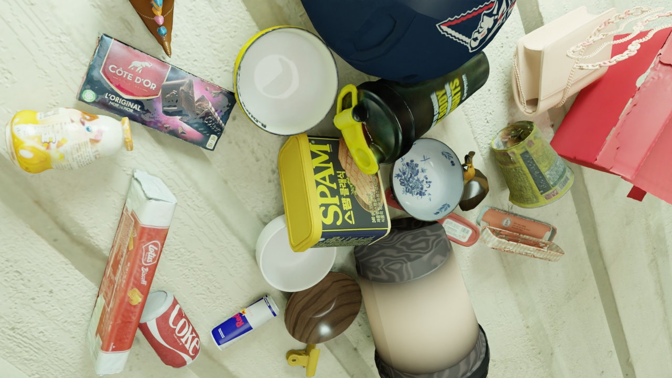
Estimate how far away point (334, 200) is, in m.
0.550
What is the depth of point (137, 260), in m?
0.530
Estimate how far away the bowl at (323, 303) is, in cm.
70.2
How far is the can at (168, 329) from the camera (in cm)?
60.9
